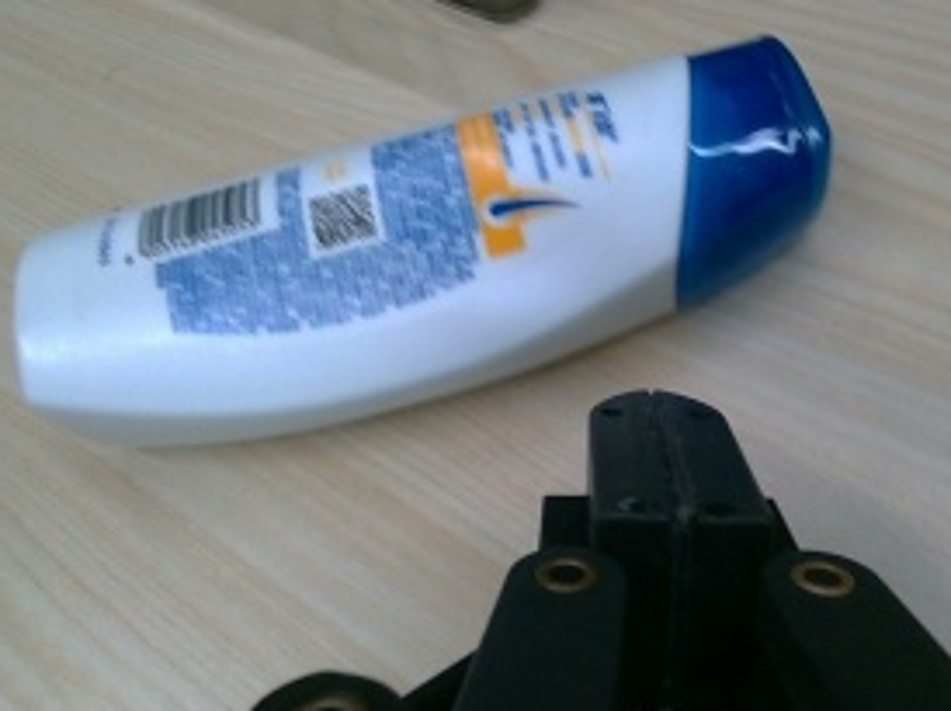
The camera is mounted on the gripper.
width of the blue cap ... 28mm
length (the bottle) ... 163mm
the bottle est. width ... 50mm
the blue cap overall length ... 46mm
